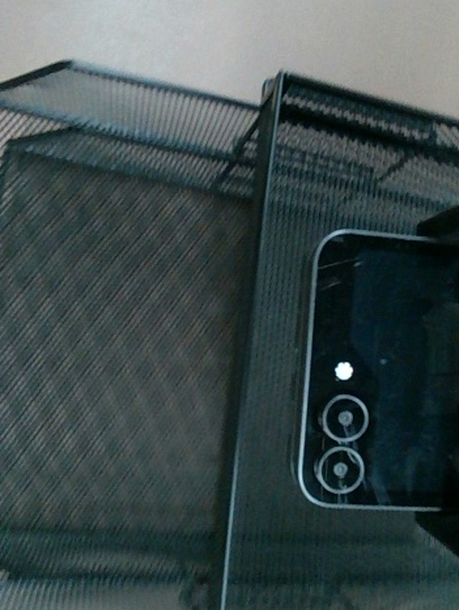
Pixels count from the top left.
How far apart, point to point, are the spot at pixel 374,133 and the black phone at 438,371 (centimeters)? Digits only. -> 15.3
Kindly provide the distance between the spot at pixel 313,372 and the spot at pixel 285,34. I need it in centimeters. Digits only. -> 33.6
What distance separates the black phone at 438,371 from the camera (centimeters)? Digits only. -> 13.2
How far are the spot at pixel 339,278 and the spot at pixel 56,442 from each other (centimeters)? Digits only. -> 24.9
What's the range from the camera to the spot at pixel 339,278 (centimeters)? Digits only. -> 13.4
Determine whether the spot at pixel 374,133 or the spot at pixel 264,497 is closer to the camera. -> spot at pixel 374,133
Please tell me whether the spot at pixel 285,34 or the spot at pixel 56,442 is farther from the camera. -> spot at pixel 285,34
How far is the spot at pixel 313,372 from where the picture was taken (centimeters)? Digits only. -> 13.1
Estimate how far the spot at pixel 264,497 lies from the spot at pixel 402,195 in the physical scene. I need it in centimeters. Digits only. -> 21.9
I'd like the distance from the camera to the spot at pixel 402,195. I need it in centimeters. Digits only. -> 32.0
